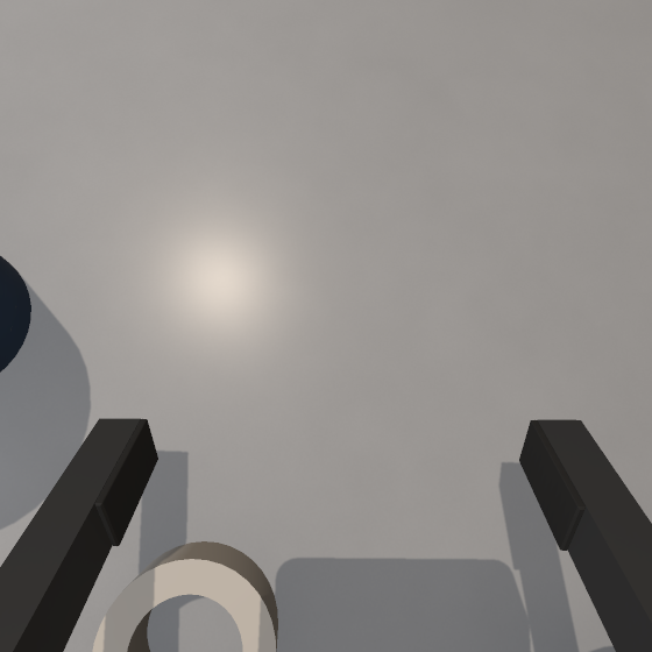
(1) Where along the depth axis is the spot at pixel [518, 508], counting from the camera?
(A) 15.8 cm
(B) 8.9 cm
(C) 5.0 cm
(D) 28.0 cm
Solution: (A) 15.8 cm
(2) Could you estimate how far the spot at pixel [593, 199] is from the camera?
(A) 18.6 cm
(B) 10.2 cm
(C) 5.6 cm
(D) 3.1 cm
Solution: (A) 18.6 cm
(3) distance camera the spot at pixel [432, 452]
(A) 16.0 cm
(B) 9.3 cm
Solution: (A) 16.0 cm
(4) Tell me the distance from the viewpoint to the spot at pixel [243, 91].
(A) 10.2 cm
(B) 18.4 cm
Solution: (B) 18.4 cm
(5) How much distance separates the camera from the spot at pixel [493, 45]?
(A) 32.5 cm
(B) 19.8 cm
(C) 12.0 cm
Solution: (B) 19.8 cm
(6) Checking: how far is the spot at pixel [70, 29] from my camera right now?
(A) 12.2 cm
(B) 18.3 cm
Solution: (B) 18.3 cm
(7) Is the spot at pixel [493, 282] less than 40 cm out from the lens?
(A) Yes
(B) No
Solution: (A) Yes
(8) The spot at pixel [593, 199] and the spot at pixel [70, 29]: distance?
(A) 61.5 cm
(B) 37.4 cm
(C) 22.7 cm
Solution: (C) 22.7 cm
